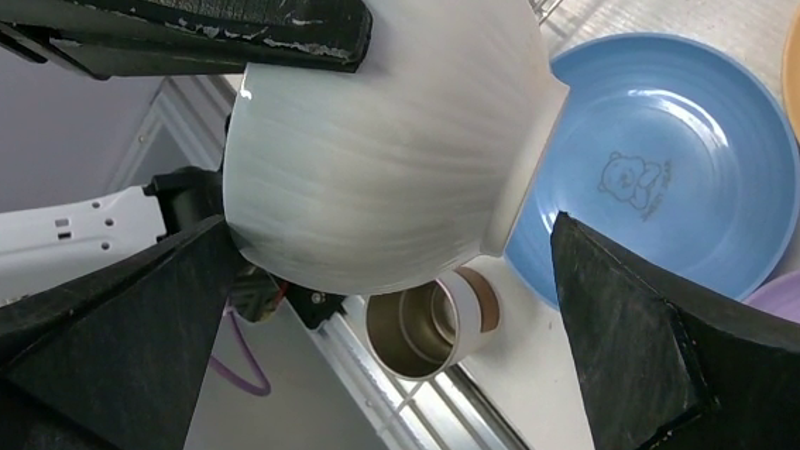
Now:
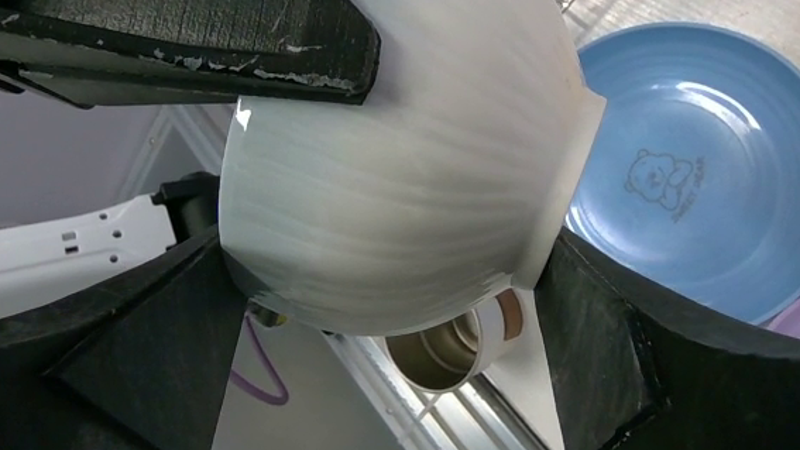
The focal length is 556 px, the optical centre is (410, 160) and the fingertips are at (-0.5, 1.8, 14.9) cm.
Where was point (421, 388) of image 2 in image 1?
[399, 376]
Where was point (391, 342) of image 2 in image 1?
[372, 329]
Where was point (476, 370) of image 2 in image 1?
[452, 360]
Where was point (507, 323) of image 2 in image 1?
[483, 316]
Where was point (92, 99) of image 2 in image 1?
[110, 69]
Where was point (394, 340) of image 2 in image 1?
[374, 330]
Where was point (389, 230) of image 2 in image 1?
[376, 186]
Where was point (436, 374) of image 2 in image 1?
[414, 363]
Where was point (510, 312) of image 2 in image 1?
[486, 304]
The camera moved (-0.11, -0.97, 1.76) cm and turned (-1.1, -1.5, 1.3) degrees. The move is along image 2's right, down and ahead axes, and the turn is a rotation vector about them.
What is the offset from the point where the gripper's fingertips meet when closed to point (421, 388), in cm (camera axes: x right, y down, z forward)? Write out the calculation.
Match in image 1: (399, 376)
Lens distortion: small
Corrected for the turn = (399, 376) rotated by (1.1, 1.5, -1.3) degrees = (418, 364)
Disparity in y = 364 - 388 = -24 px
Pixels from centre = 364 - 160 = 204 px
Depth = (focal length * move down - pixels from centre * move ahead) / disparity = (556 * (-0.97) - 204 * 1.76) / (-24) = (-539.32 - 359.04) / (-24) = -898.36 / (-24) = 37.4 cm
Right of the camera = (x - centre x) * depth / focal length = (421 - 410) * 37.4 / 556 = 0.7 cm
Down from the camera = (y - centre y) * depth / focal length = (388 - 160) * 37.4 / 556 = 15.3 cm
From the fingertips = (right, down, depth) - fingertips = (0.7, 15.3, 37.4) - (-0.5, 1.8, 14.9) = (1.2, 13.5, 22.5) cm
Between the fingers? no
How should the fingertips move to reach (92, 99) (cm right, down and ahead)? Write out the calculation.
Match in image 1: (110, 69)
Lens distortion: small
Corrected for the turn = (110, 69) rotated by (1.1, 1.5, -1.3) degrees = (126, 66)
Disparity in x = 126 - 92 = 34 px
Pixels from centre = 126 - 410 = -284 px
Depth = (focal length * move right - pixels from centre * move ahead) / disparity = (556 * (-0.11) - (-284) * 1.76) / 34 = (-61.16 - (-499.84)) / 34 = 438.68 / 34 = 12.9 cm
Right of the camera = (x - centre x) * depth / focal length = (92 - 410) * 12.9 / 556 = -7.4 cm
Down from the camera = (y - centre y) * depth / focal length = (99 - 160) * 12.9 / 556 = -1.4 cm
From the fingertips = (right, down, depth) - fingertips = (-7.4, -1.4, 12.9) - (-0.5, 1.8, 14.9) = (-6.9, -3.2, -2.0) cm
Between the fingers? no
